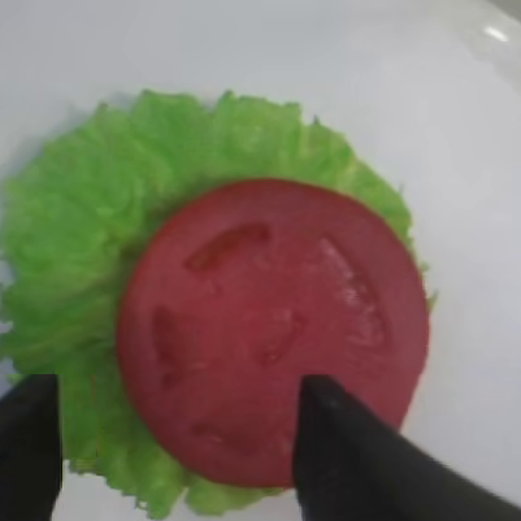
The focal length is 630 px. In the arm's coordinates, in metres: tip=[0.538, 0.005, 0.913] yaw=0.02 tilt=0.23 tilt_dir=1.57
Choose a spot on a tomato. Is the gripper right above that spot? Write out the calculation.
Tomato: at (270, 326)
Going straight down, the gripper lands at: (179, 365)
Error right in the picture ≈ 0.023 m
Error up in the picture ≈ 0.011 m
Picture right, in the arm's axes = (cos(yaw), sin(yaw)) = (cos(0.02), sin(0.02)) = (1.000, 0.020)
Picture up, in the arm's axes = (-sin(yaw), cos(yaw)) = (-0.020, 1.000)
Move = error right · picture right + error up · picture up = 0.023 · (1.000, 0.020) + 0.011 · (-0.020, 1.000) = (0.023, 0.011) m
New position = tip + move = (0.538, 0.005) + (0.023, 0.011) = (0.561, 0.016) m
Length of the move = √(0.023² + 0.011²) = 0.025 m
Lined up (within 0.02 m)? 0.025 ≥ 0.02, so no
